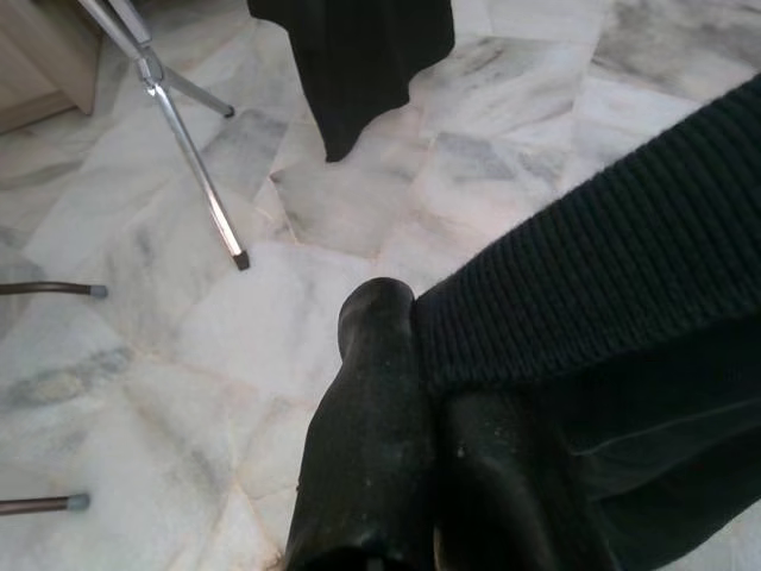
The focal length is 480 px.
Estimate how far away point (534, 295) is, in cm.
6.1
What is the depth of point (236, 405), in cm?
78.6
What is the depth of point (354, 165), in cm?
95.4
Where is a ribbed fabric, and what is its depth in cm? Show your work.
Position in the image: (640, 261)
Edge pixels: (571, 192), (665, 341)
Size in pixels = √((665 − 571)² + (341 − 192)²) = 176 px
Actual size ≈ 2.2 cm
Distance = focal length × actual size ÷ size in pixels = 480 × 2.2 ÷ 176 = 6.0 cm
